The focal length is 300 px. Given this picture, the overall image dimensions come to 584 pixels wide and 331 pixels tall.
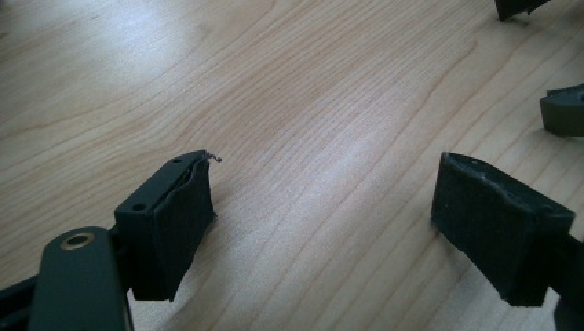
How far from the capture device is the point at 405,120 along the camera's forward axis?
0.12 metres

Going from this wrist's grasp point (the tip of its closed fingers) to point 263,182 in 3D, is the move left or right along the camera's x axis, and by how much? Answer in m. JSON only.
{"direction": "left", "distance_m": 0.020}

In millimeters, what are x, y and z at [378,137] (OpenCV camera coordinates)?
(34, -11, 117)

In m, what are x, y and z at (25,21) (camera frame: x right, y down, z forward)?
(-0.130, -0.070, 0.145)

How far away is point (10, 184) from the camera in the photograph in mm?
106

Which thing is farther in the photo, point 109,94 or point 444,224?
point 109,94

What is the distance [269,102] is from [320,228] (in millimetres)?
56

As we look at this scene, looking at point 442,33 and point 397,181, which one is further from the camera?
point 442,33

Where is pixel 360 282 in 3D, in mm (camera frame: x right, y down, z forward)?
(21, 36, 93)

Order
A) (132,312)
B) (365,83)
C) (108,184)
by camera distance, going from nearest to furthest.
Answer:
(132,312) < (108,184) < (365,83)

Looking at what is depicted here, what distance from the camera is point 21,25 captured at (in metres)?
0.14

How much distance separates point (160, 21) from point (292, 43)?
0.07 m

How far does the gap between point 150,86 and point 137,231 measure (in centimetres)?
8.7

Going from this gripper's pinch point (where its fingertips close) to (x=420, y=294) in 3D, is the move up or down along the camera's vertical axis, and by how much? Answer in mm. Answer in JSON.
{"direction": "down", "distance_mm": 32}

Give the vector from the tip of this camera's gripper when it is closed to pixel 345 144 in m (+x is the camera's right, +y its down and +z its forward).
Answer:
(0.011, -0.016, 0.002)

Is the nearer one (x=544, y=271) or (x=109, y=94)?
(x=544, y=271)

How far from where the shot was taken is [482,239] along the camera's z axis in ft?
0.23

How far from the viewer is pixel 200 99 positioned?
0.407ft

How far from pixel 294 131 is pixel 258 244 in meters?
0.05

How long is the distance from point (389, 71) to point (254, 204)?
0.278 ft

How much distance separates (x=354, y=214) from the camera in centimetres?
10.3

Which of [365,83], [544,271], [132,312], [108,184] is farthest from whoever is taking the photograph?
[365,83]

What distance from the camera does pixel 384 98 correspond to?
4.97 inches

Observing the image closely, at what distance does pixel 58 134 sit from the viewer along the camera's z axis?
116mm

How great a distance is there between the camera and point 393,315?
0.291 ft

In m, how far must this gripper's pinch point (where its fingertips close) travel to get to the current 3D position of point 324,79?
0.05

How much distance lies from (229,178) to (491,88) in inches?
4.65
